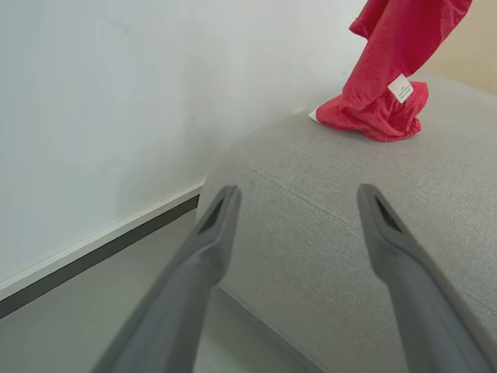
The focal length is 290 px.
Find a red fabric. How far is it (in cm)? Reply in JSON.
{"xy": [406, 22], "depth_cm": 35.7}
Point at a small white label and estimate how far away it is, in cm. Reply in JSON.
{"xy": [401, 86], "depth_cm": 40.6}
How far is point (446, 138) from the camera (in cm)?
50.9
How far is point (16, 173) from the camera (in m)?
0.396
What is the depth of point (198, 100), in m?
0.623
